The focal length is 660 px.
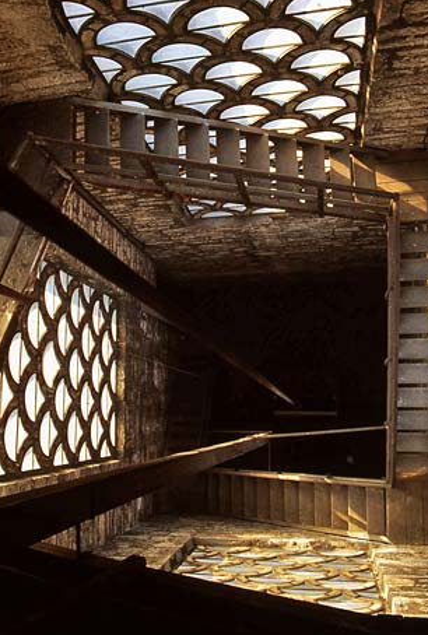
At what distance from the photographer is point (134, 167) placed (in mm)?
5524

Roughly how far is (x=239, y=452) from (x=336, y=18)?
113 inches

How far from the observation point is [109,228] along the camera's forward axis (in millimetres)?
7923

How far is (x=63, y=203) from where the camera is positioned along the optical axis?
20.5 feet

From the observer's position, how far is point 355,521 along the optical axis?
8421mm

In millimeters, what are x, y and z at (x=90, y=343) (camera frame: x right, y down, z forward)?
(-1466, 305, 7719)

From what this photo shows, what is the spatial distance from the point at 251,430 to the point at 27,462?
239 inches

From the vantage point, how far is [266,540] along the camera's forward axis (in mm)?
7894

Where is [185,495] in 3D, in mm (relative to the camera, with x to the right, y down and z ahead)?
(-440, 2690, 10050)

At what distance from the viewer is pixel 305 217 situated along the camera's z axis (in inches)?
305

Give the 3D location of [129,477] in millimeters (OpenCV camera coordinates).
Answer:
(-233, 439, 1814)

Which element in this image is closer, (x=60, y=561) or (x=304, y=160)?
(x=60, y=561)

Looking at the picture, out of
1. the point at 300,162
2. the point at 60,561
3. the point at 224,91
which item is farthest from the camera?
the point at 300,162

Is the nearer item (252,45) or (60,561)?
(60,561)

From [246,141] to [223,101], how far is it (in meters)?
0.40

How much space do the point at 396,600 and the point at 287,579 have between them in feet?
4.52

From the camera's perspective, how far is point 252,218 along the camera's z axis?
798cm

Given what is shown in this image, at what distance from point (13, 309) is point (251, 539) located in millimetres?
4790

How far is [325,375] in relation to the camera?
38.1 feet

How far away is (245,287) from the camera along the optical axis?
1170cm

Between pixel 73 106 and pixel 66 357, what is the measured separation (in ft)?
9.60

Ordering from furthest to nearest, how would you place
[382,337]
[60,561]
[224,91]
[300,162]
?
1. [382,337]
2. [300,162]
3. [224,91]
4. [60,561]

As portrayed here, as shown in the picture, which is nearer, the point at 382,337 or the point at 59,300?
the point at 59,300
